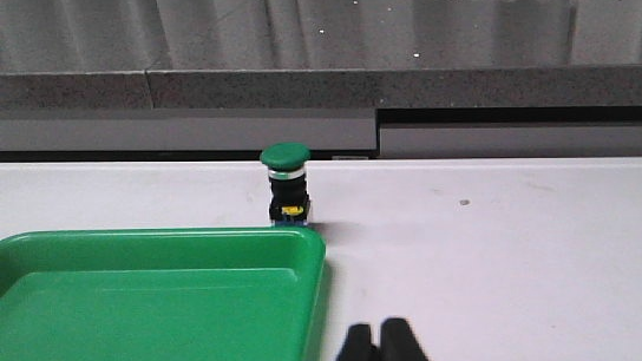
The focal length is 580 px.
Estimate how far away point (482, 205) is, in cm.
51.6
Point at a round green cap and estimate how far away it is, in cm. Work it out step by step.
Position in the image: (287, 156)
Opposite edges: (261, 156), (309, 156)
Apparent size = 309 − 261 = 48 px
Actual size ≈ 3.6 cm
Distance = focal length × actual size / apparent size = 580 × 3.6 / 48 = 43.5 cm
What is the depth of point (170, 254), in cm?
44.3
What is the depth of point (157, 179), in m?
0.583
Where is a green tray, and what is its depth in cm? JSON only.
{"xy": [154, 345], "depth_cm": 37.4}
